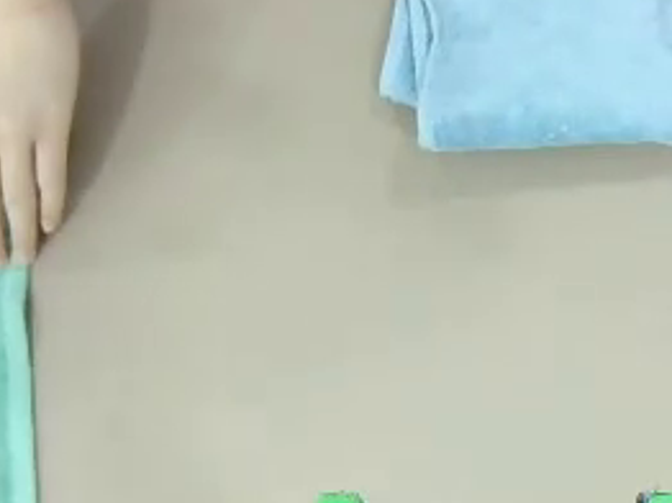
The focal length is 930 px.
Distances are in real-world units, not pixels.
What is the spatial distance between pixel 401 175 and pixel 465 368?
11.1cm

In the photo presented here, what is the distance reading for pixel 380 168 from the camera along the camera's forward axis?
514 mm

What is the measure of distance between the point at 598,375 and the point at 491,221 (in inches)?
3.95

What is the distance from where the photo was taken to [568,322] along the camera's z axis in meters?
0.474

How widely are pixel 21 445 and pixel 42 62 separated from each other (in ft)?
0.788

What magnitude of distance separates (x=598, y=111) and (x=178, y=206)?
250 mm

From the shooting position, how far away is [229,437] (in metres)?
0.526

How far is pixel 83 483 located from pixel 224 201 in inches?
7.71

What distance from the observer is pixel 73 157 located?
0.577 metres

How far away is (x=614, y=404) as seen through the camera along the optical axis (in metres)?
0.462

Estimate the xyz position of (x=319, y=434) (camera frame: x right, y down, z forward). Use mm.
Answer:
(-10, 101, 510)

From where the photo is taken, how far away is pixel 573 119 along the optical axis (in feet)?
1.488

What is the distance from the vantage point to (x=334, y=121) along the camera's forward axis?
525 mm

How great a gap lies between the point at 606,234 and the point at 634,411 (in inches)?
3.72

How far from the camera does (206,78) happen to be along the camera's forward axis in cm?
55.4

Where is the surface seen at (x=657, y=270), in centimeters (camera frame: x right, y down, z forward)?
(16.7, 0.9, 46.2)

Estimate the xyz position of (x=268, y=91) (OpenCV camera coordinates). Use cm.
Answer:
(-4.1, -9.4, 54.0)

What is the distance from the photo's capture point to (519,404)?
47.8 cm
